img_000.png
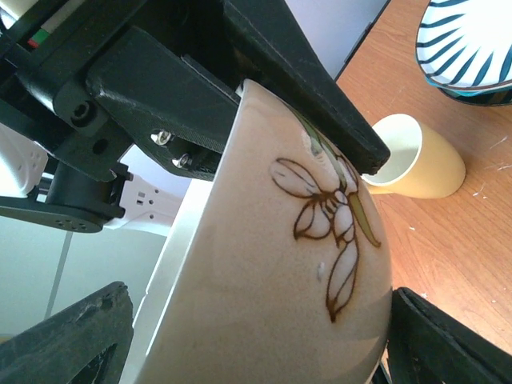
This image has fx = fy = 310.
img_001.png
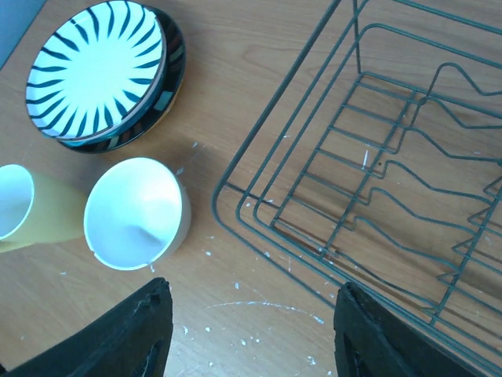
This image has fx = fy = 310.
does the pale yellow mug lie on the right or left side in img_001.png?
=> left
